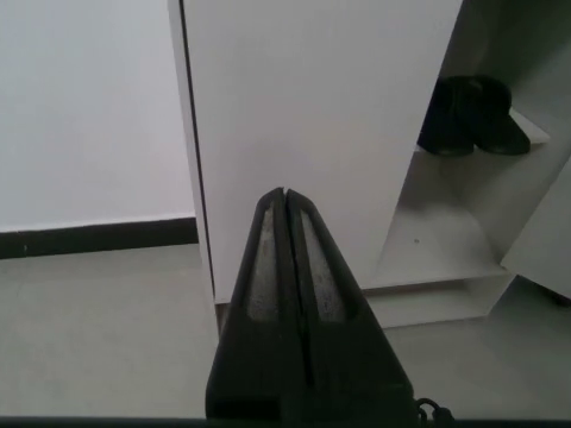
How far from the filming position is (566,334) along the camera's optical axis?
0.676 m

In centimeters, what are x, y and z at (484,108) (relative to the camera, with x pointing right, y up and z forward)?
(25.6, 13.6, 52.9)

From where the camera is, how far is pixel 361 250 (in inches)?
19.58

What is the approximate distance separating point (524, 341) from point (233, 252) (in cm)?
51.7

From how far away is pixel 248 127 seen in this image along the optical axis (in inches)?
13.61

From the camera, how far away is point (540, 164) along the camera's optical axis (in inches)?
20.88

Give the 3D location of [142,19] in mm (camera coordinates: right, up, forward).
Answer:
(-188, 255, 499)

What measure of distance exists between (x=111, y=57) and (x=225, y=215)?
0.992 ft

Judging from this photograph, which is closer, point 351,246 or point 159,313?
point 351,246

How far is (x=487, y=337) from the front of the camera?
2.157 ft

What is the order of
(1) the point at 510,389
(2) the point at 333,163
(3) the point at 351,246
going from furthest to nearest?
(1) the point at 510,389, (3) the point at 351,246, (2) the point at 333,163

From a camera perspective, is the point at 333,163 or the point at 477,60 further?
the point at 477,60

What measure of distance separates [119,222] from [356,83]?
20.60 inches

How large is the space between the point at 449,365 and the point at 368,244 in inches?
10.85

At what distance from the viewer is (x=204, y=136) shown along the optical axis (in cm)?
33.9

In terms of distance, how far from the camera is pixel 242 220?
0.415 meters

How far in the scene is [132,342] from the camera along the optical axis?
59.8 centimetres

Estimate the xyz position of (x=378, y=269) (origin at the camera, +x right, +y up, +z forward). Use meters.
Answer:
(0.136, -0.082, 0.588)

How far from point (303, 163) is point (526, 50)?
1.229ft

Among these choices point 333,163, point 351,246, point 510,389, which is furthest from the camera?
point 510,389

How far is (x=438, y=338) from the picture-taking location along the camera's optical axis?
2.128 feet

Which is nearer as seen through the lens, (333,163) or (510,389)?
(333,163)

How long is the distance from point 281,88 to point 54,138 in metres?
0.432
